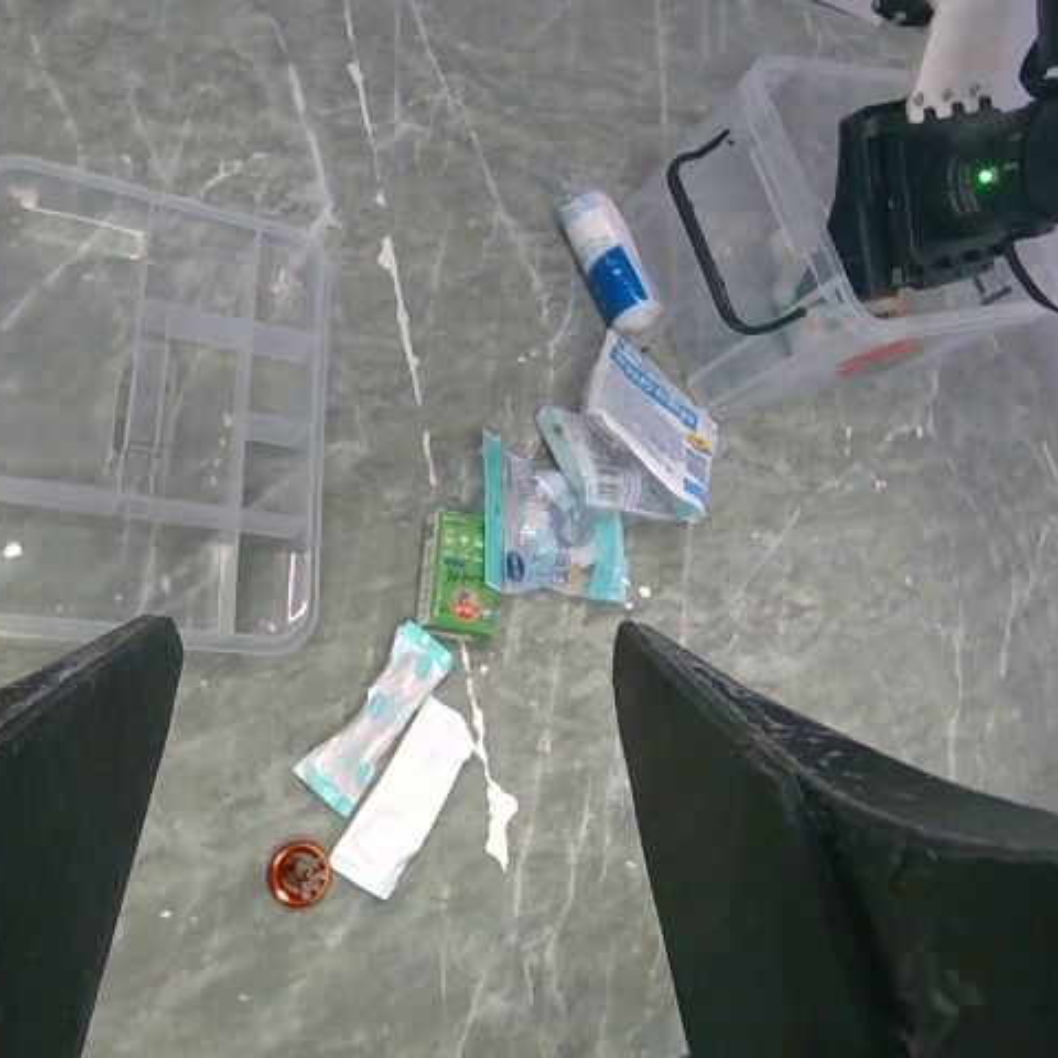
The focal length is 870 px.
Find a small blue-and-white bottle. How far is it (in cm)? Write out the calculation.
Pixel: (607, 252)
Edge pixels: (579, 195), (641, 330)
Apparent size = sqrt((641 - 579)**2 + (330 - 195)**2) = 149 px
Actual size ~ 8.7 cm
Depth = focal length * actual size / apparent size = 870 * 8.7 / 149 = 50.8 cm
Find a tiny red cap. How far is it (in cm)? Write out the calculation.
Pixel: (300, 873)
Edge pixels: (299, 840), (299, 909)
Apparent size = 909 - 840 = 69 px
Actual size ~ 2.6 cm
Depth = focal length * actual size / apparent size = 870 * 2.6 / 69 = 32.8 cm
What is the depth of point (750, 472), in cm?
53.5
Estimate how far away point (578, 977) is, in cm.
39.4
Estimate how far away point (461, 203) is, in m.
0.497
